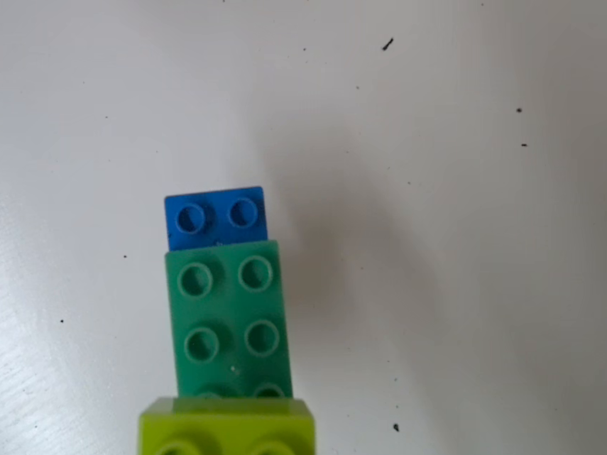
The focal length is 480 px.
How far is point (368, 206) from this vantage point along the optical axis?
0.267 m

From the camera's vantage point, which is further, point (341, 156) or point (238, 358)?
point (341, 156)

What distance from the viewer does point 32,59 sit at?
0.226 meters

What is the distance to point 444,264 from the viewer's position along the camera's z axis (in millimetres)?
277

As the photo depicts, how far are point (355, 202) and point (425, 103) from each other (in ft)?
0.209

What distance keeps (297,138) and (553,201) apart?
145mm

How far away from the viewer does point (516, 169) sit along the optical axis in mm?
289

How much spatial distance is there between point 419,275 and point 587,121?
124mm

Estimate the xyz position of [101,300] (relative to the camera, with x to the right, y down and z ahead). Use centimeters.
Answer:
(-10.4, 3.5, 23.1)

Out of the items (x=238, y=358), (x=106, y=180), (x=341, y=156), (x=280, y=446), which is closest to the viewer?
(x=280, y=446)

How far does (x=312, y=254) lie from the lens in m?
0.259

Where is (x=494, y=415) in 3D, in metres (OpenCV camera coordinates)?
(0.099, 0.095, 0.281)

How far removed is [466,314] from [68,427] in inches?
8.58

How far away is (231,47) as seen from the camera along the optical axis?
252mm

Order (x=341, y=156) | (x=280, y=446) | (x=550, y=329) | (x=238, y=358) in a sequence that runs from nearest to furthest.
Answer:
(x=280, y=446) → (x=238, y=358) → (x=341, y=156) → (x=550, y=329)

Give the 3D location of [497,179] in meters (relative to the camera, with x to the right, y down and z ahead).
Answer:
(0.101, -0.024, 0.286)

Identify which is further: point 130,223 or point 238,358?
point 130,223

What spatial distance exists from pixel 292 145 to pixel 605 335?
19.9 cm

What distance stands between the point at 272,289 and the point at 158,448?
0.047 metres

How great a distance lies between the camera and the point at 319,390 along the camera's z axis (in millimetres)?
258

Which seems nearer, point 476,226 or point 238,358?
point 238,358

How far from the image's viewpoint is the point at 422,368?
272 mm

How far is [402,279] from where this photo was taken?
10.66 inches
